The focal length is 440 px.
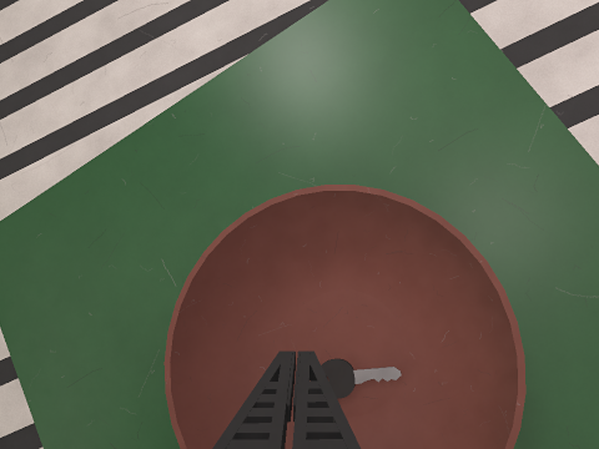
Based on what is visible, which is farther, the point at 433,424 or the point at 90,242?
the point at 90,242

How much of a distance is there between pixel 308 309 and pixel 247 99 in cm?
13.9

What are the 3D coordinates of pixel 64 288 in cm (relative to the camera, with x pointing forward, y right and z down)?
(28.9, -15.0, 4.1)

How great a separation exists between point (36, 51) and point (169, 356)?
0.259m

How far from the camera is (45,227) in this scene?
0.989 ft

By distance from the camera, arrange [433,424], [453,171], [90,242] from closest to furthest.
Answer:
[433,424] < [453,171] < [90,242]

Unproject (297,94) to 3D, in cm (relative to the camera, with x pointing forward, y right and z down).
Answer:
(27.5, -0.1, -8.2)

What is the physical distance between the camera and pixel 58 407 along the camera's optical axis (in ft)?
0.900

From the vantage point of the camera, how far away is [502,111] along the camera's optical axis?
0.791 ft

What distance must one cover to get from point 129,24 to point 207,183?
0.455 ft

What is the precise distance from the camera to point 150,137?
29.5 centimetres

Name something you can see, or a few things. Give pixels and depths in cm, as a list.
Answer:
- bowl [355, 309]: 23.7 cm
- key [351, 377]: 22.8 cm

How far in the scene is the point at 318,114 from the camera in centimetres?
26.9

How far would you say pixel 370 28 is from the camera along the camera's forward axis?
0.271 m

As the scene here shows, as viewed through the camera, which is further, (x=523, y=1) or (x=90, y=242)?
(x=90, y=242)

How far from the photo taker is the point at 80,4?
0.333m

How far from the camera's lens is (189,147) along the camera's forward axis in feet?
0.940

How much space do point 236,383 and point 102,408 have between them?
0.092 meters
